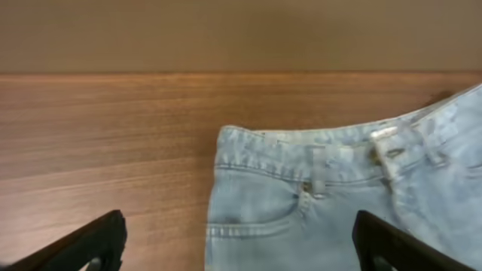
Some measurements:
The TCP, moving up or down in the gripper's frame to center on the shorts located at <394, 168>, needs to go 7.3 cm down.
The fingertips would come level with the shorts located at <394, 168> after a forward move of 14.9 cm.
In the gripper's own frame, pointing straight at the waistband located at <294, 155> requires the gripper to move down.
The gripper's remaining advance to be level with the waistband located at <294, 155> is 14.3 cm.
